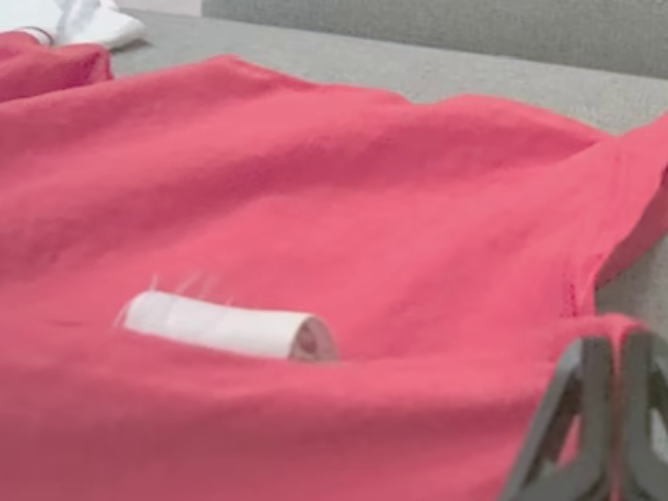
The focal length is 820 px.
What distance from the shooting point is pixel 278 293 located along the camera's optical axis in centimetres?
22.0

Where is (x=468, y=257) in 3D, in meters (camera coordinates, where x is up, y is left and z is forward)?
(-0.001, -0.034, 0.211)

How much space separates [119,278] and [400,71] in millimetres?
151

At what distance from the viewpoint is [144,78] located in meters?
0.297

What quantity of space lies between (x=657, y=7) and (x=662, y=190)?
0.902ft

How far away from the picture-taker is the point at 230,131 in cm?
27.1

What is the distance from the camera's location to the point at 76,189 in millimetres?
258

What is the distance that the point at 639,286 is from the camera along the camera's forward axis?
0.210m

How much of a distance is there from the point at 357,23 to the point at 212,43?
179 mm

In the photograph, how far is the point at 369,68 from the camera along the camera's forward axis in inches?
13.46

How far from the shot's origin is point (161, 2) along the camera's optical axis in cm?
128.9

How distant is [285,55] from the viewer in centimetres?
35.8

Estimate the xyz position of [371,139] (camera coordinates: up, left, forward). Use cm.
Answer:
(3.3, -1.2, 25.7)

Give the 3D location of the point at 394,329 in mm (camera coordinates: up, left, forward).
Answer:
(-19, -14, 198)

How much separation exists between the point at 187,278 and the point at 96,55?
0.391 feet

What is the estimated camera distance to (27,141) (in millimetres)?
286
